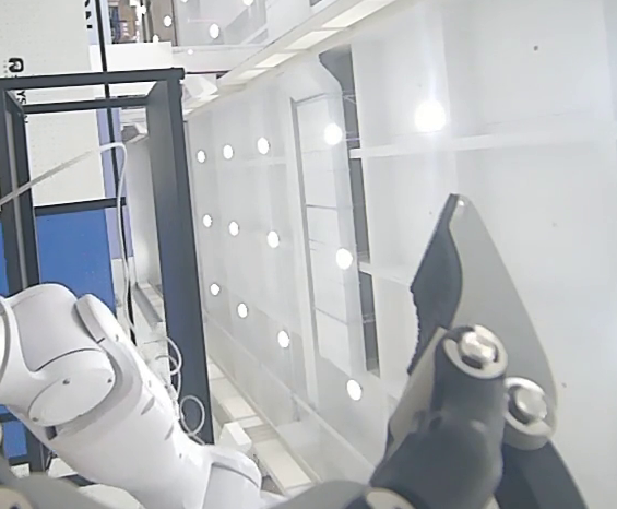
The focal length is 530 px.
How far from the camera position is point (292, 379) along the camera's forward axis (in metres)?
5.95

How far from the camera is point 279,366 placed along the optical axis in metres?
6.05

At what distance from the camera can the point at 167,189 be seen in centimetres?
109.1

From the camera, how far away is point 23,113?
114.1cm

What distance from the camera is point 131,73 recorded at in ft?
3.10

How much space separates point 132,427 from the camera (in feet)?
1.44

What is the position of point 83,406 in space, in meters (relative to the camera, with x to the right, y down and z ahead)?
(-0.174, 0.121, 0.399)

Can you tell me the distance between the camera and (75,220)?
9.840ft

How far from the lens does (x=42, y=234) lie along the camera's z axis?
9.540 ft

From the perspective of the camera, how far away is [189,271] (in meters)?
1.08
